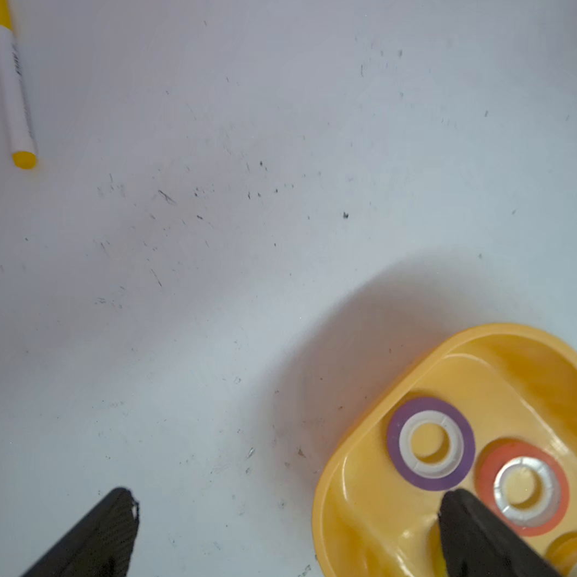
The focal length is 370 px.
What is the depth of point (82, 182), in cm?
27.9
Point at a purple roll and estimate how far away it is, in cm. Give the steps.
Position in the image: (438, 475)
Opposite edges: (387, 444), (474, 444)
Apparent size = 474 - 387 = 87 px
Physical size ≈ 5.4 cm
Depth = focal length * physical size / apparent size = 370 * 5.4 / 87 = 23.0 cm
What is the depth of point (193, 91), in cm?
27.5
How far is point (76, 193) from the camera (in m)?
0.279
